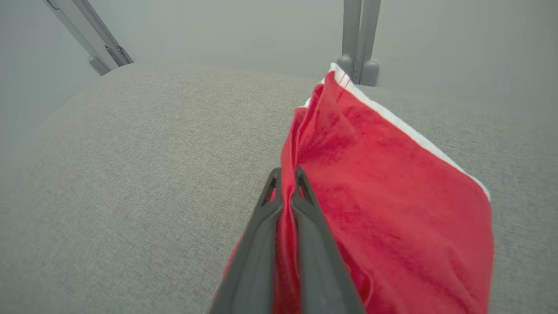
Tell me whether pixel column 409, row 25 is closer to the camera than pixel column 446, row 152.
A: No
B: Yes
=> A
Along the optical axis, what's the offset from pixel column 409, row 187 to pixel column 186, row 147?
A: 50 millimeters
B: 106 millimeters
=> B
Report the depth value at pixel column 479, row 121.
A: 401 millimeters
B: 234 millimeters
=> B
